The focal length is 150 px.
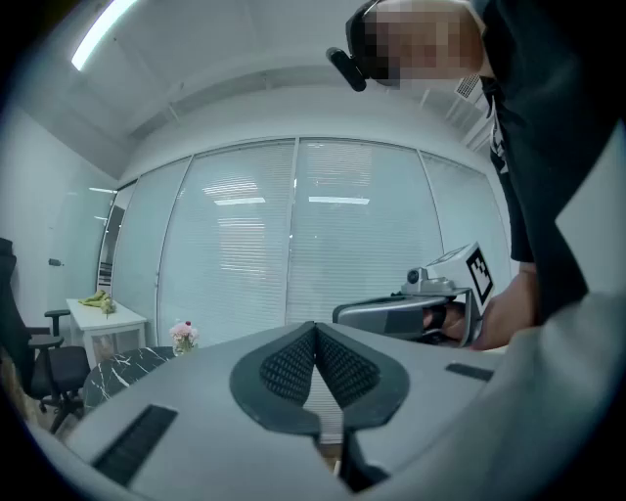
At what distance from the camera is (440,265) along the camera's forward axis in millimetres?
149

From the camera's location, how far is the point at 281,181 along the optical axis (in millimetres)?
1023

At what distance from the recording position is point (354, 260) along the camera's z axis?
2.873 ft

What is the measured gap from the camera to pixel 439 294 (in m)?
0.128

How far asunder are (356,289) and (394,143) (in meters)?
1.325

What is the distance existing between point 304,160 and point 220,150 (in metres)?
0.884

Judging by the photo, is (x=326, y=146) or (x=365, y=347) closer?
(x=365, y=347)

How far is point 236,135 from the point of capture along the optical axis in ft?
3.767

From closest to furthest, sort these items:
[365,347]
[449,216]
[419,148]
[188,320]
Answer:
[365,347]
[188,320]
[449,216]
[419,148]

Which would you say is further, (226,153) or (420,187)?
(226,153)

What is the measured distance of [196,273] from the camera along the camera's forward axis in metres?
0.891

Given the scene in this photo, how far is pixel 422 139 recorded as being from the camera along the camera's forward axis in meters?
1.100

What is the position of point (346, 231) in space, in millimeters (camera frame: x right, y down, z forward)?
(213, -116, 918)

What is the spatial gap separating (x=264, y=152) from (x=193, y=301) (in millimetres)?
1317

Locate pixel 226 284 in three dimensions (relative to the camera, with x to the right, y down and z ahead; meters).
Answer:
(-0.568, 0.227, 0.872)

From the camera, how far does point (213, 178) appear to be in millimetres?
1066

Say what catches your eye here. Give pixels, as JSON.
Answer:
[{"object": "flowers", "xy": [184, 334]}]

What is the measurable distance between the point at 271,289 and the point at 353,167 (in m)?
1.052
